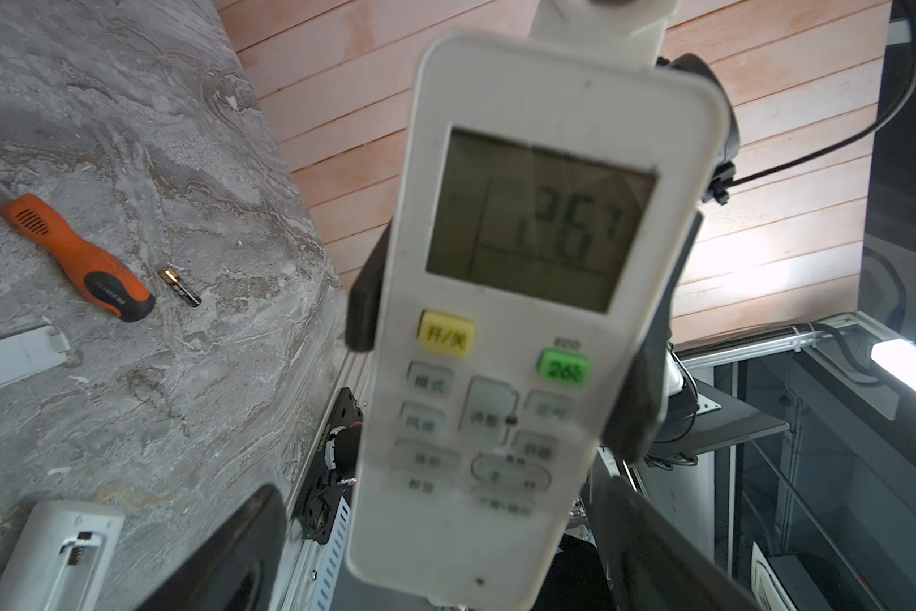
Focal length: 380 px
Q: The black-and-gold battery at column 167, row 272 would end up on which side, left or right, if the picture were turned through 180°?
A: Right
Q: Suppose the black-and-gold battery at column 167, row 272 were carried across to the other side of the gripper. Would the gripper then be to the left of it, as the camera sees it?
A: Yes
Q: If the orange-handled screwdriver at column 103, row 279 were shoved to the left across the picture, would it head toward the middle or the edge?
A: The edge
